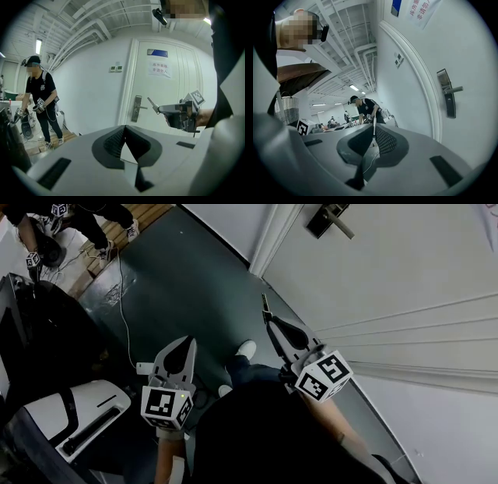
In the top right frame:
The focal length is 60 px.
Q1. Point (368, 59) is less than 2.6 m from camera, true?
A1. Yes.

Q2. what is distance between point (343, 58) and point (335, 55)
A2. Just about 0.30 m.

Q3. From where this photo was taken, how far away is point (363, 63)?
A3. Roughly 1.62 m from the viewpoint.

